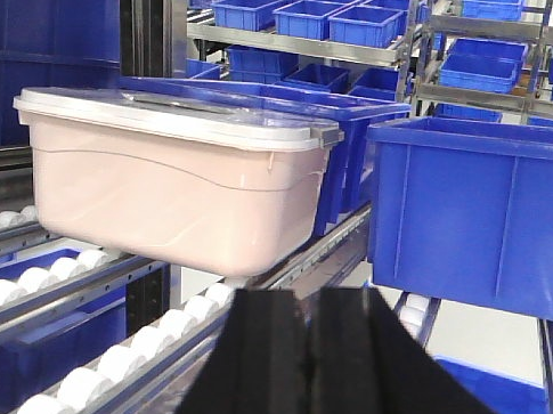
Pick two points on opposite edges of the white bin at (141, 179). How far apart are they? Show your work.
True span ≈ 30.0 cm
Endpoints: (33, 167), (318, 200)
Span in pixels = √((318 - 33)² + (200 - 167)²) = 287 px
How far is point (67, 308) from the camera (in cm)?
52.3
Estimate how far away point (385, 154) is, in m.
0.563
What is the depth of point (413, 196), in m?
0.564
